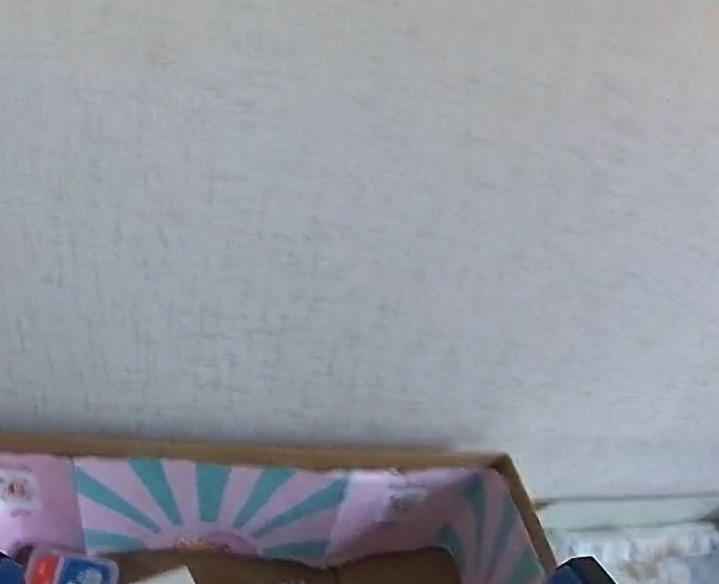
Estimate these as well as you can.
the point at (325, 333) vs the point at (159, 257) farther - The point at (325, 333)
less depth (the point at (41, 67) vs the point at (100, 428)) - The point at (41, 67)
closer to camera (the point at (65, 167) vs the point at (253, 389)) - The point at (65, 167)
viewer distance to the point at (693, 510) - 18.8 inches
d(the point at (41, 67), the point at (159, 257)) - 3.9 inches
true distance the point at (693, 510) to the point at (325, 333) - 15.8 inches
